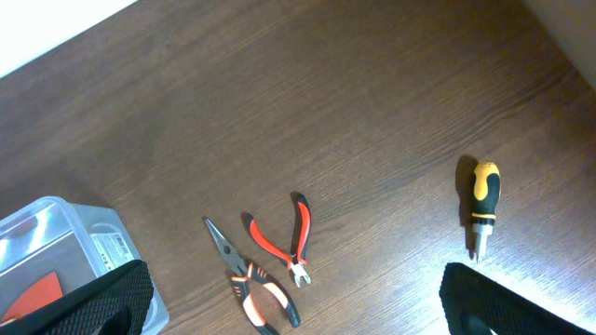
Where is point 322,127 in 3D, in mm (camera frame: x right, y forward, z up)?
(36, 397, 52)

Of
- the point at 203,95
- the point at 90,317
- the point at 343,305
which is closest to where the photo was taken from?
the point at 90,317

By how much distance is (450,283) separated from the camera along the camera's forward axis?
0.090 metres

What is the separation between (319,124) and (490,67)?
24.3 centimetres

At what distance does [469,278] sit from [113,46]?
0.499 meters

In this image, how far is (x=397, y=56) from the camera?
40.8 cm

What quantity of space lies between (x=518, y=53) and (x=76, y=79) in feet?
1.990

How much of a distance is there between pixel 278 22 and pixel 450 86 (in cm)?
24.8

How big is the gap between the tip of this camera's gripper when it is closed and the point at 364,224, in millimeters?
297

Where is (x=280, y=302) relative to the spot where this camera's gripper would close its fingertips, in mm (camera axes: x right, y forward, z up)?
(-17, 270, -131)

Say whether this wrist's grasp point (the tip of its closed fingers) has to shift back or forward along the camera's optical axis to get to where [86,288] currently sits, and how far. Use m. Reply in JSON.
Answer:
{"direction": "back", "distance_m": 0.023}

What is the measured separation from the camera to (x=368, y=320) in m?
0.360

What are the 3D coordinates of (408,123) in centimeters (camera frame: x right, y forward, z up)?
(14.8, 39.4, 5.6)

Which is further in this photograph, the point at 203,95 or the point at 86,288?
the point at 203,95

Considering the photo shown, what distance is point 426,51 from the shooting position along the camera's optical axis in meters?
0.408

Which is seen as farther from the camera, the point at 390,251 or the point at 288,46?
the point at 288,46

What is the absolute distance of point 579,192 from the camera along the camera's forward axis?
37.5 centimetres

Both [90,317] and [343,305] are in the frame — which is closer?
[90,317]

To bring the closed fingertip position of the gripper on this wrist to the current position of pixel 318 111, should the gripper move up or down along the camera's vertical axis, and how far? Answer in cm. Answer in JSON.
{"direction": "up", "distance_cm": 10.8}

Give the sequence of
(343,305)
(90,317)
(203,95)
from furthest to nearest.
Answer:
(203,95), (343,305), (90,317)

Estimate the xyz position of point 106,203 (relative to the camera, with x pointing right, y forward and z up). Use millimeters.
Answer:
(-245, 390, -48)

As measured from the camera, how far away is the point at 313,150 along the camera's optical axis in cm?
39.2

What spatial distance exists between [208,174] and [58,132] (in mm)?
217

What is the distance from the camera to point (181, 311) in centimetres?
36.8

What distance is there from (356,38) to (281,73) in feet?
0.374

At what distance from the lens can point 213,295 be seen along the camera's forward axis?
0.369m

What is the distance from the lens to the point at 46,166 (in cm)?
40.0
